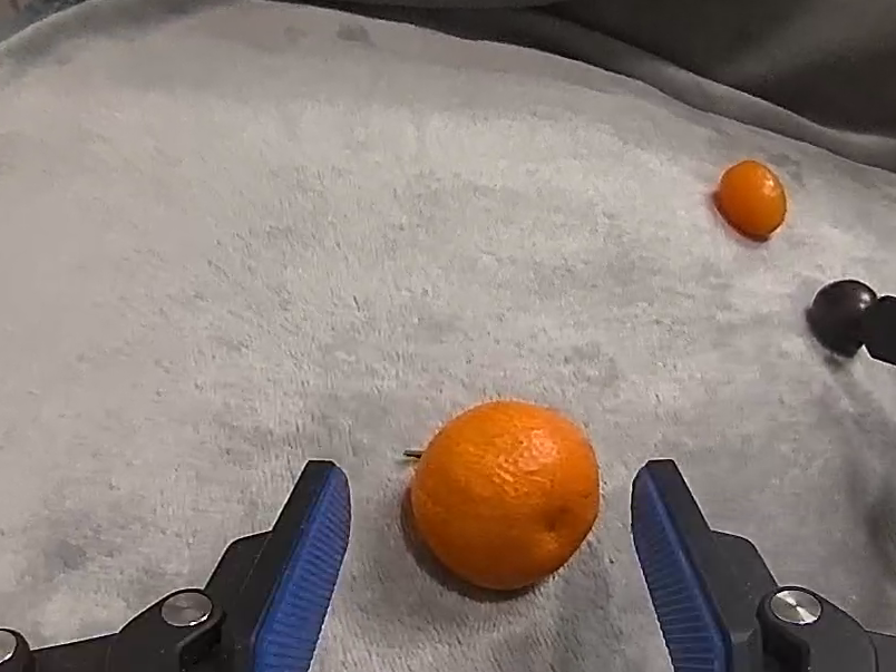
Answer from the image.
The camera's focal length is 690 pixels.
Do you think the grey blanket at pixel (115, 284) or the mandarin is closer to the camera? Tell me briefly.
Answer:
The mandarin is closest.
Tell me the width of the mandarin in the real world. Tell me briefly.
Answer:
It measures about 3.6 centimeters.
